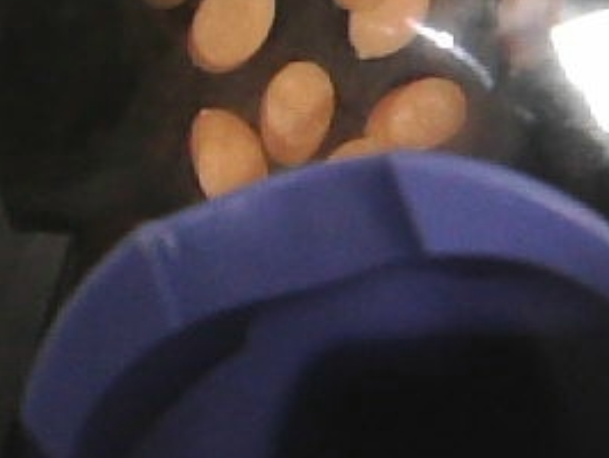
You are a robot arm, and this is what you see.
Please compare the spot at pixel 255,95 and the spot at pixel 461,301 and say which is nearer to the camera. Use a full sentence.
For the spot at pixel 255,95 versus the spot at pixel 461,301, closer to the camera is the spot at pixel 461,301.
Looking at this photo, what's the depth of the spot at pixel 252,401? Use a full sentence.
Seen from the camera, the spot at pixel 252,401 lies at a depth of 8.6 cm.
4.1 cm: is the spot at pixel 33,390 farther than that from the camera? Return a boolean.
True
So how far away from us is the spot at pixel 534,351 in this picture? Use a full sentence.
The spot at pixel 534,351 has a depth from the camera of 8.6 cm.
